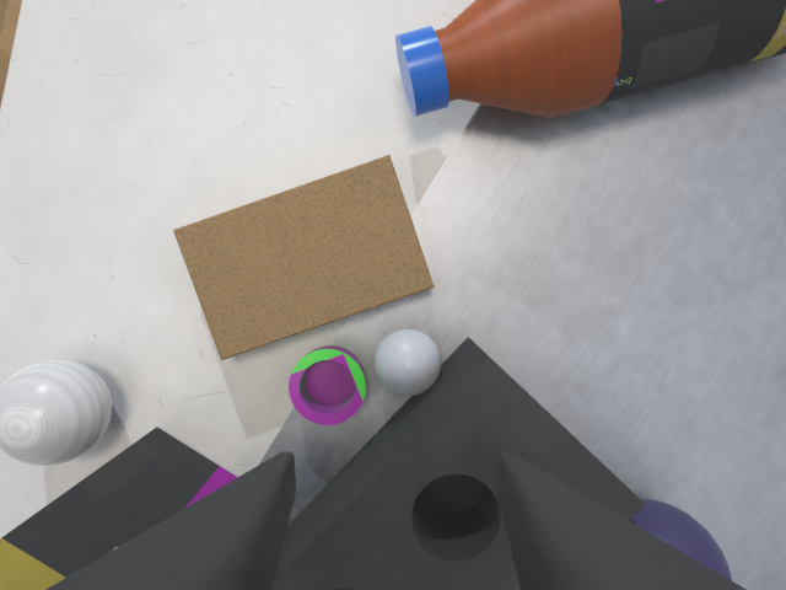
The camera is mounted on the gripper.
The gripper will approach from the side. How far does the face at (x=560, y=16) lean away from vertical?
About 64 degrees.
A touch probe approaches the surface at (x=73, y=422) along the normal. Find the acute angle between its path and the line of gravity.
About 50 degrees.
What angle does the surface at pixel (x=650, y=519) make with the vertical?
About 15 degrees.
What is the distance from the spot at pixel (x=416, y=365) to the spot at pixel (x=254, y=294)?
About 7.3 centimetres.
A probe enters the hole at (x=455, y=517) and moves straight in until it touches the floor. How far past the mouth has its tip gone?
About 3.2 centimetres.
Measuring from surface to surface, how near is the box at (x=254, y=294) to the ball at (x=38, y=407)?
About 5.2 centimetres.
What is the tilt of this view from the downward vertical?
About 4 degrees.
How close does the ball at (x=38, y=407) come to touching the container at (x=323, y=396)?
About 7.6 centimetres.
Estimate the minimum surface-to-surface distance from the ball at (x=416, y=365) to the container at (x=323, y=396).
About 0.5 centimetres.
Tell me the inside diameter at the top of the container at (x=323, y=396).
About 2.4 centimetres.
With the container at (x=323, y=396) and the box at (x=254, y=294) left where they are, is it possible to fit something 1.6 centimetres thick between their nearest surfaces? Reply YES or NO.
NO.
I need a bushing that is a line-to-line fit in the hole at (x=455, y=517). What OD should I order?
About 3.3 centimetres.
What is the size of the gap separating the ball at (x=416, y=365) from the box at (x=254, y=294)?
About 1.3 centimetres.
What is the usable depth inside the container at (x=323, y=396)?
About 1.3 centimetres.
